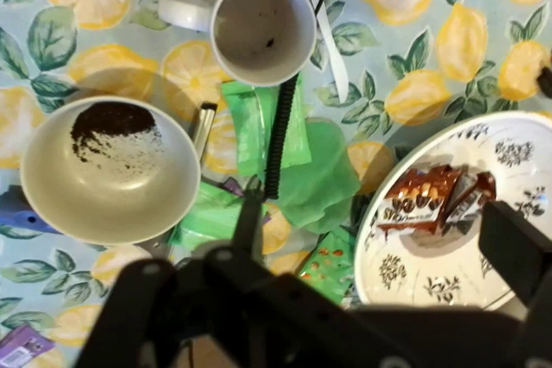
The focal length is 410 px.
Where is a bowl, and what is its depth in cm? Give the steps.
Pixel: (117, 206)
Opposite edges: (97, 243), (123, 98)
Size in the image = sqrt((123 - 97)^2 + (243 - 98)^2) = 147 px
True size ≈ 13.4 cm
Distance from the camera = focal length * true size / size in the image = 410 * 13.4 / 147 = 37.4 cm
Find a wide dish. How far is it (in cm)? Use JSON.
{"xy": [541, 150], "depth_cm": 51.1}
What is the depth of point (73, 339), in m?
0.49
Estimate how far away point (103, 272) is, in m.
0.47
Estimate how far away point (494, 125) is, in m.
0.47
